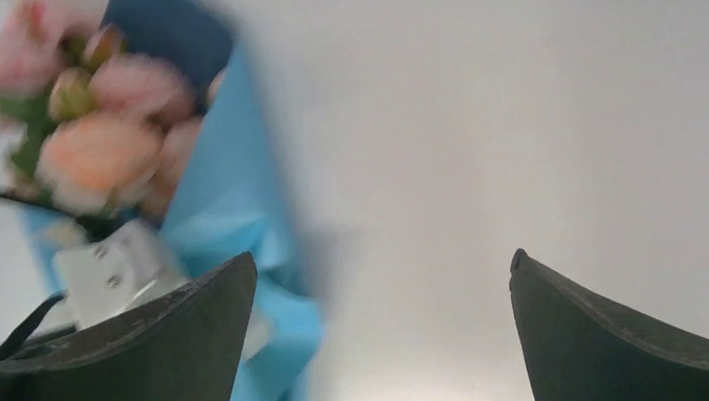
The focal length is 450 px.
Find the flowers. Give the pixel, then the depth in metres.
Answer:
(95, 117), 0.326 metres

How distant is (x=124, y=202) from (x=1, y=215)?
0.776 feet

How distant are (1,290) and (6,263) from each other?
30 mm

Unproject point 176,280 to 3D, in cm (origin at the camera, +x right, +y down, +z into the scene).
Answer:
(-9.4, 4.2, 24.5)

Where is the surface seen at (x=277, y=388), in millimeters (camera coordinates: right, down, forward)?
(-58, 142, 341)

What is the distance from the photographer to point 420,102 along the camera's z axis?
0.311 metres

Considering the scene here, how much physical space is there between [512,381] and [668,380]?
0.877 ft

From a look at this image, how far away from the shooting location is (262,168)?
1.037 ft

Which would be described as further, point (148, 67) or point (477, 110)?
point (148, 67)

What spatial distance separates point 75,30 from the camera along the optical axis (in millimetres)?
380

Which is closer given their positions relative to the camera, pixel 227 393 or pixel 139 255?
pixel 227 393

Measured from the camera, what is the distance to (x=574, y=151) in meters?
0.279

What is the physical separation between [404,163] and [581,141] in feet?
0.382

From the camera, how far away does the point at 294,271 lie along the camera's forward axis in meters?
0.347

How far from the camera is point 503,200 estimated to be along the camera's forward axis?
0.296 meters

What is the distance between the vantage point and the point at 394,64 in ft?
1.035

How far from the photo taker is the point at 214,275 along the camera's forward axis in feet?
0.396

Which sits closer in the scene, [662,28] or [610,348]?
[610,348]
